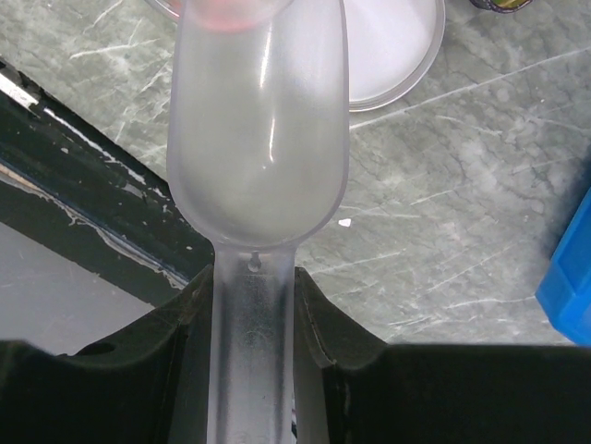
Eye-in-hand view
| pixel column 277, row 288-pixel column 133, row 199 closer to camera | pixel column 277, row 288 |
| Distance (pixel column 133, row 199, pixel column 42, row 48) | 113 mm |
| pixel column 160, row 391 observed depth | 62 mm |
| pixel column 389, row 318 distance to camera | 401 mm |
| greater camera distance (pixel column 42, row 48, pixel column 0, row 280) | pixel column 0, row 280 |
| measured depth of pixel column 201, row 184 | 119 mm |
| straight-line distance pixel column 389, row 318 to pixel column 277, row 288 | 306 mm |
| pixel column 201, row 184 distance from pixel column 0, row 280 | 339 mm |
